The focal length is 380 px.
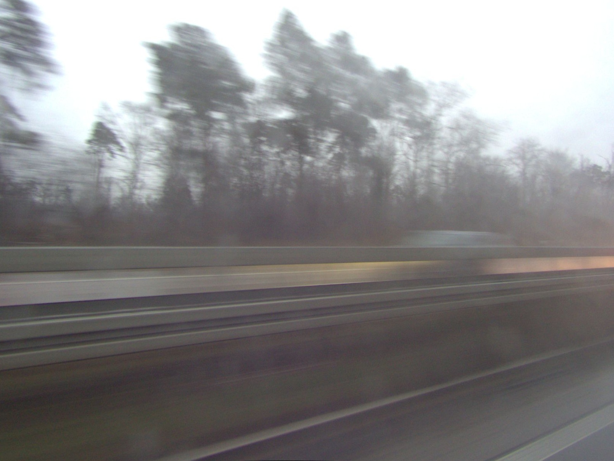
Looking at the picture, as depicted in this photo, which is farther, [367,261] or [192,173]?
[192,173]

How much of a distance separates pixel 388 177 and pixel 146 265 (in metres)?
42.1

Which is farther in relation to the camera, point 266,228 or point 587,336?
point 266,228

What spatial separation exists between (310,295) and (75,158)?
27.7 meters

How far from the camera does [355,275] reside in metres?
5.12

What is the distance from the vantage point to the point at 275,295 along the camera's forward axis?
4.08 meters

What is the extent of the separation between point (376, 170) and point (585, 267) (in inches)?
1206

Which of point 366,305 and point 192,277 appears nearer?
point 192,277

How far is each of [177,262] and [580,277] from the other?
24.2 feet

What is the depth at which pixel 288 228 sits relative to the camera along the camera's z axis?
36.8 m

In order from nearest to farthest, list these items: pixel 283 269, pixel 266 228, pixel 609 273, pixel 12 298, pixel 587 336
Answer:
pixel 12 298, pixel 283 269, pixel 587 336, pixel 609 273, pixel 266 228

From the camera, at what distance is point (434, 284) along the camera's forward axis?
213 inches

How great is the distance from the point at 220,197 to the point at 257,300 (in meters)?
30.8

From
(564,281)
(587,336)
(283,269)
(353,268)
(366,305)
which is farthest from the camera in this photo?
(564,281)

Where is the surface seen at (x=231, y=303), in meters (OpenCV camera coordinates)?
(-0.77, 0.72, 3.84)

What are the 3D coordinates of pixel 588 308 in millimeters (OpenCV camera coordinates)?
(4648, 1236, 6472)

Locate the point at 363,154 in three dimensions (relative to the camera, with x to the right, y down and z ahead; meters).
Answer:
(5.61, -7.21, 37.74)

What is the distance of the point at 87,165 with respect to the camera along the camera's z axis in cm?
2607

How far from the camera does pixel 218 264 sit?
11.8 feet

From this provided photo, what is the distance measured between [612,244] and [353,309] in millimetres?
7463

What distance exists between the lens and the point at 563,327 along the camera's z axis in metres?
5.19

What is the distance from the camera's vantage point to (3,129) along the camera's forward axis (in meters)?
28.8

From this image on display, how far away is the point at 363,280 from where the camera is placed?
5293mm
